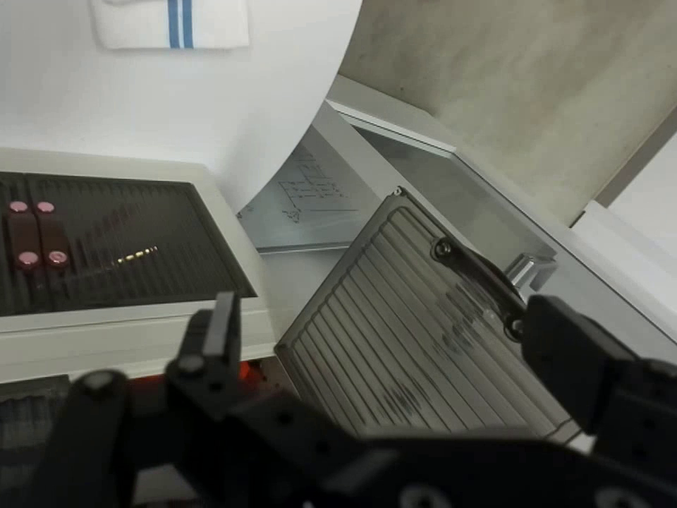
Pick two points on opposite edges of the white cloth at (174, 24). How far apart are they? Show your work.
True size ≈ 15.4 cm
Edges: (95, 24), (247, 24)
Size in the image = 247 - 95 = 152 px
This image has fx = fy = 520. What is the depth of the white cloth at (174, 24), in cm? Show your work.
Depth = focal length * true size / size in the image = 520 * 15.4 / 152 = 52.7 cm
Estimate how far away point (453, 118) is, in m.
2.066
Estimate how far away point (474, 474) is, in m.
0.088
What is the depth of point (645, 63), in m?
2.434
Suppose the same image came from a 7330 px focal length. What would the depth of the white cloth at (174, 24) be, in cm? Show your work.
Depth = focal length * true size / size in the image = 7330 * 15.4 / 152 = 742.6 cm
